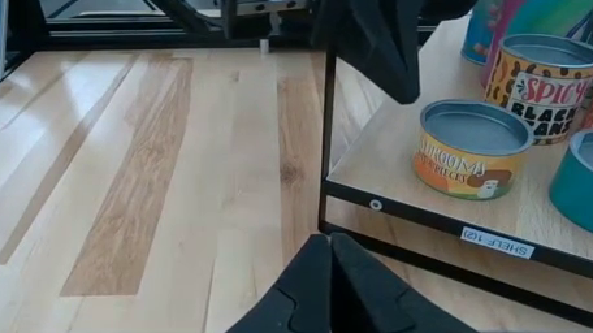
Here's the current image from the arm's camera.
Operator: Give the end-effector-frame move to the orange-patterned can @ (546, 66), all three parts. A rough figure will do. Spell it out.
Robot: Sixteen centimetres to the right, three centimetres up and nineteen centimetres forward
